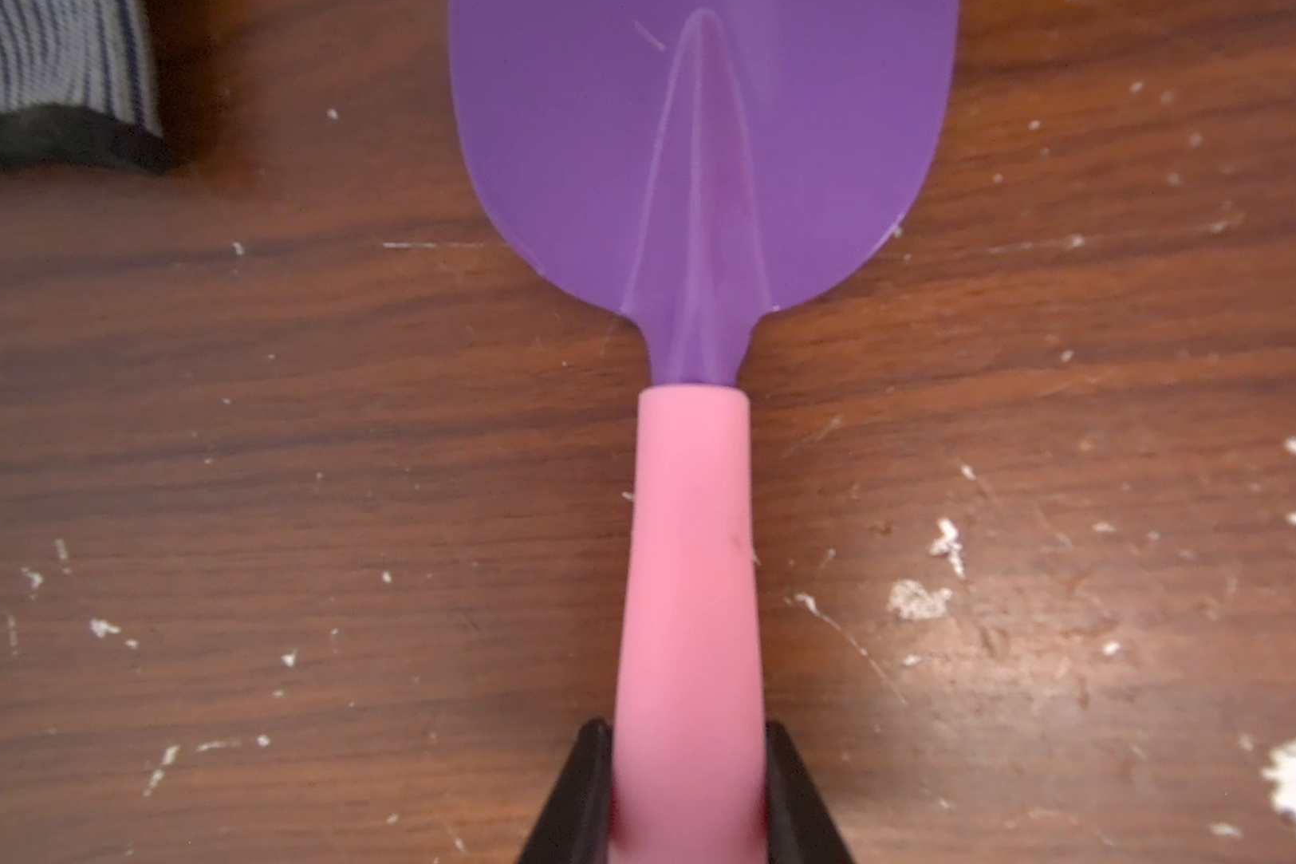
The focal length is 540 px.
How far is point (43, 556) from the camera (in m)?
0.115
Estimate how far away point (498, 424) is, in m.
0.098
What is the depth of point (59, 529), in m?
0.114
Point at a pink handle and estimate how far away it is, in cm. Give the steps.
Location: (689, 719)
Endpoints: (624, 624), (758, 624)
Size in pixels = 758 − 624 = 134 px
Real size ≈ 1.9 cm
Depth = focal length × real size / size in pixels = 540 × 1.9 / 134 = 7.7 cm
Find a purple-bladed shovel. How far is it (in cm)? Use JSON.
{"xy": [705, 61], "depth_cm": 8.3}
